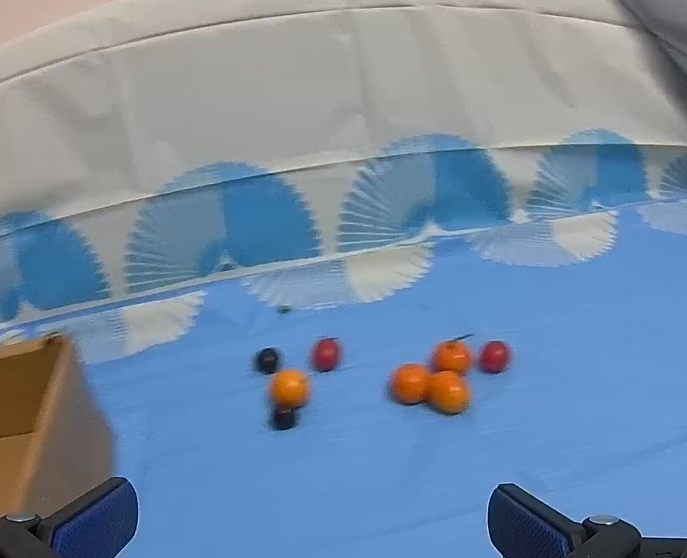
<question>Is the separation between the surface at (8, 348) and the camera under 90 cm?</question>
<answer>Yes.</answer>
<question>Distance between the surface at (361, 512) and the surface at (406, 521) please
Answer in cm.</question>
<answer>3.6</answer>
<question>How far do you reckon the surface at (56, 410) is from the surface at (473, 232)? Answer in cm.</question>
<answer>59.1</answer>
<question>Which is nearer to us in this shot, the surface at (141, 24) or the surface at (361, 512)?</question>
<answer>surface at (361, 512)</answer>
